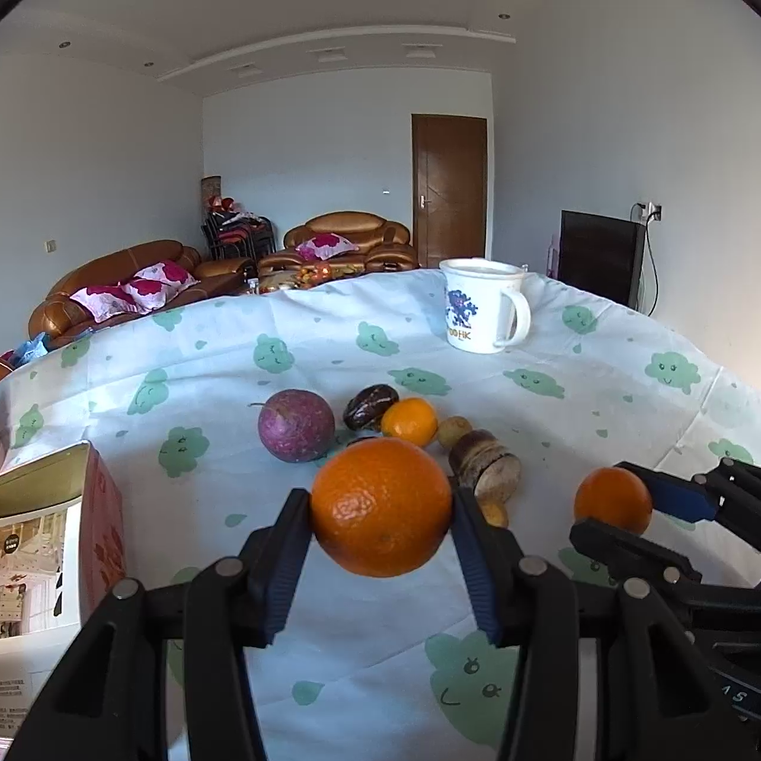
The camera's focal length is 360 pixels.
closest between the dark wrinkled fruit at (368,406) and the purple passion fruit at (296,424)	purple passion fruit
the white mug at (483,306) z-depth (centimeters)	36.9
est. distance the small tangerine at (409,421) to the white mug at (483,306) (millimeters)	196
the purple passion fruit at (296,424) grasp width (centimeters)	5.2
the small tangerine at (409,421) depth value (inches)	9.5
